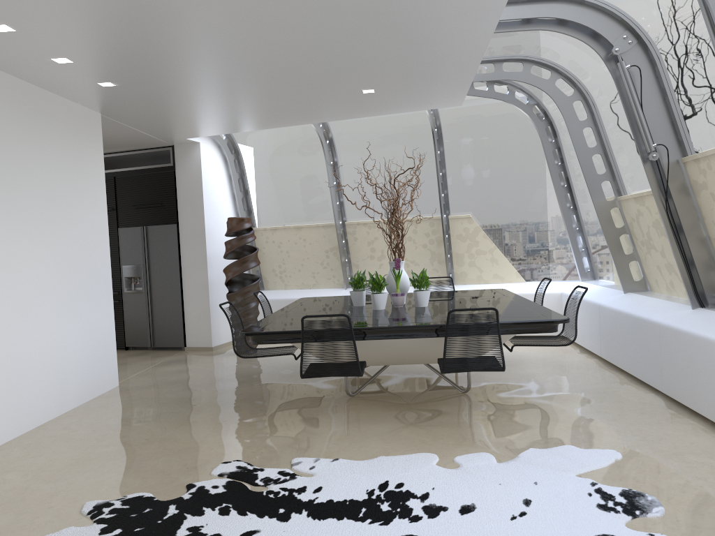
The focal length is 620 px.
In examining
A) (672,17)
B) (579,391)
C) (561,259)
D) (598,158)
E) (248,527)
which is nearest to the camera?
(248,527)

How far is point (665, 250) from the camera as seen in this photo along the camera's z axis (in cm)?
573

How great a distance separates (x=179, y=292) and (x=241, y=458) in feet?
16.5

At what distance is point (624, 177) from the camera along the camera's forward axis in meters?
6.26

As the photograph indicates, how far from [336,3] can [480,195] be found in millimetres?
5044

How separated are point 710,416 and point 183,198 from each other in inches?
270

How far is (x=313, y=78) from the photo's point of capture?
5605 millimetres

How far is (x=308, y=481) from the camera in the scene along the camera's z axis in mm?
3610

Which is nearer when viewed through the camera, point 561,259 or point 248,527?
point 248,527

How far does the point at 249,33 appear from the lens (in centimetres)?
436

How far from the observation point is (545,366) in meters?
6.49

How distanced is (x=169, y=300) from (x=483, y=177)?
4.73m

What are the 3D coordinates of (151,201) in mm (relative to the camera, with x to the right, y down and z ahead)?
(-2943, -951, 8833)

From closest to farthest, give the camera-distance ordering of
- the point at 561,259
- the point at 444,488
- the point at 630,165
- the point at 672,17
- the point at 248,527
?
the point at 248,527, the point at 444,488, the point at 672,17, the point at 630,165, the point at 561,259

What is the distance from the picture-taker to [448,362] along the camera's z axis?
4.65 metres

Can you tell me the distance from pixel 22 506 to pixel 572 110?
5.91m

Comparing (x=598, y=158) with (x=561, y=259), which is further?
(x=561, y=259)

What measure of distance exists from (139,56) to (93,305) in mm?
2642

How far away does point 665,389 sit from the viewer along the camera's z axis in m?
4.95

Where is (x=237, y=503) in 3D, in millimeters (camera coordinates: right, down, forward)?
(-648, 1276, 3353)

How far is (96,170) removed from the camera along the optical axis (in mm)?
6392

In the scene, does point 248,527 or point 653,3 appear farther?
point 653,3

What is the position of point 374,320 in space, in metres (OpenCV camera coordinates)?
(0.14, 0.43, 4.99)
